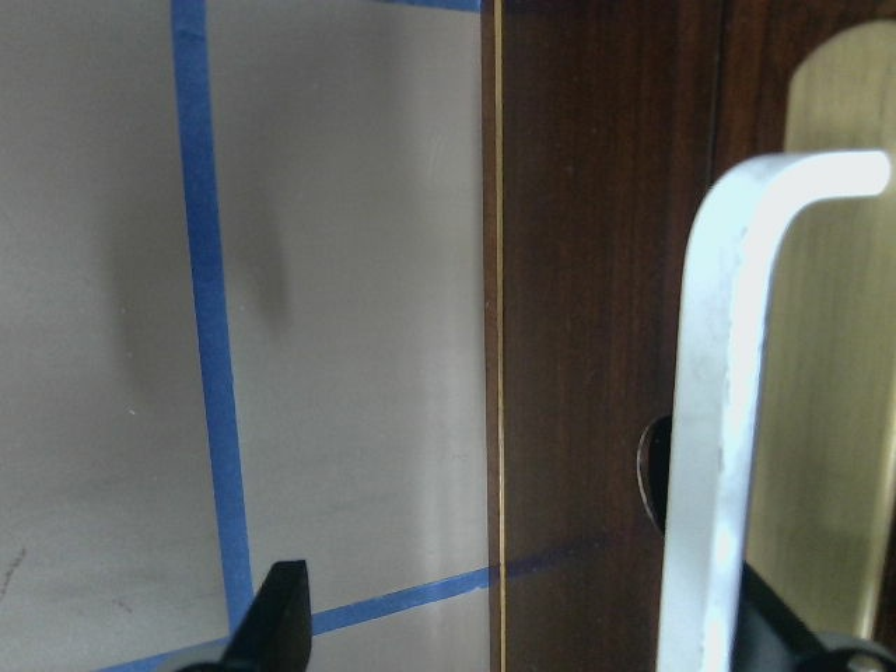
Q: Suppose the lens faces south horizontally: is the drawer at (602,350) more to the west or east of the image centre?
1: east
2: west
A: 2
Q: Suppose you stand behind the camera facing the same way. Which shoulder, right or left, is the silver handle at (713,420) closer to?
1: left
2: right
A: 2
